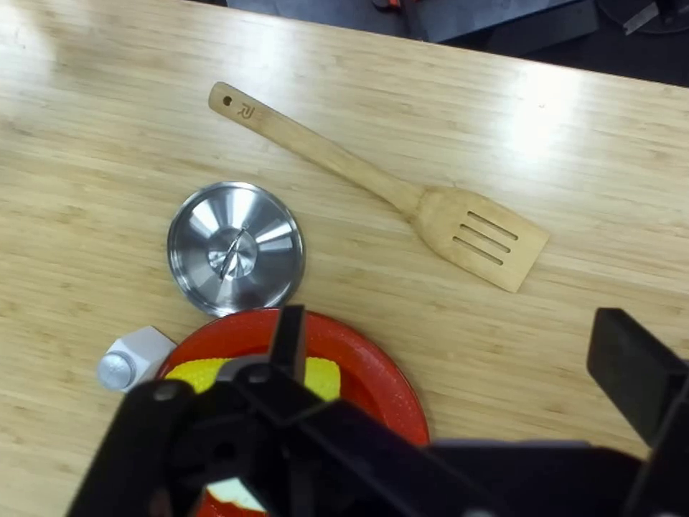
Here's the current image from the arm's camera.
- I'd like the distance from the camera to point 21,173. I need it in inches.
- 18.8 in
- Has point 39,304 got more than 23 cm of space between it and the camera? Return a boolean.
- true
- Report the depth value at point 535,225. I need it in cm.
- 42.2 cm
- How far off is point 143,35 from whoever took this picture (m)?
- 0.445 m
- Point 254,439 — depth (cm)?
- 11.5 cm
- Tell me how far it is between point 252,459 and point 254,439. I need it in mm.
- 5 mm
